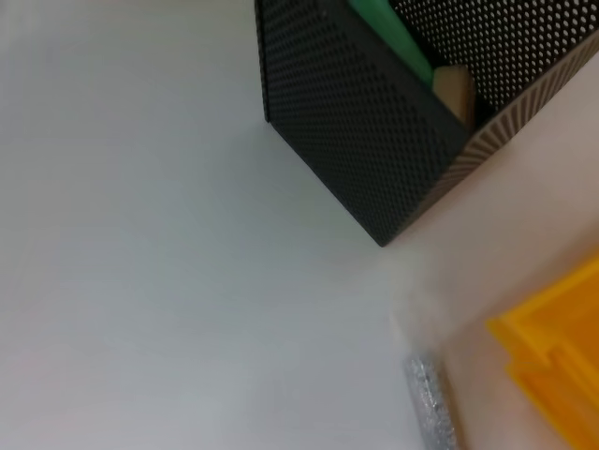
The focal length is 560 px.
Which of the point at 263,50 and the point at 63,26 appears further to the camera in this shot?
the point at 63,26

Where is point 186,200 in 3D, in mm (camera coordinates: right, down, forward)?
(-46, -10, 221)

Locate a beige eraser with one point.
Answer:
(456, 88)

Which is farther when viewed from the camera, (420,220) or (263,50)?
(420,220)

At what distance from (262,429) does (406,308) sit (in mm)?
68

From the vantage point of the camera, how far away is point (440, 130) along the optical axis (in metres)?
0.122

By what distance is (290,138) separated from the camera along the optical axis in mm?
220

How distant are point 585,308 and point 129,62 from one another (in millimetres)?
191

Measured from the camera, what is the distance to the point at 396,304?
0.702ft

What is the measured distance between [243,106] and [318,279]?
0.254 ft

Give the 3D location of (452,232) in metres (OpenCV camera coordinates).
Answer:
(0.057, 0.002, 0.222)

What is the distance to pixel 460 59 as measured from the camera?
222 millimetres

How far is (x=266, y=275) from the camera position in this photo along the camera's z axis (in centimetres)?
21.5

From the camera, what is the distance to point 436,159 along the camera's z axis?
0.132m

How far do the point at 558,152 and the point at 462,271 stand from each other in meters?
0.065

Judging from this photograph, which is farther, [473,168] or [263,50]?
[473,168]

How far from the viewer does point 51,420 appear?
19.8 centimetres

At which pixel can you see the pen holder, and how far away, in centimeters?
(355, 132), 16.2 centimeters

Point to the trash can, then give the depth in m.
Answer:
[552,375], 0.160 m

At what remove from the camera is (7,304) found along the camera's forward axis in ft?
0.681
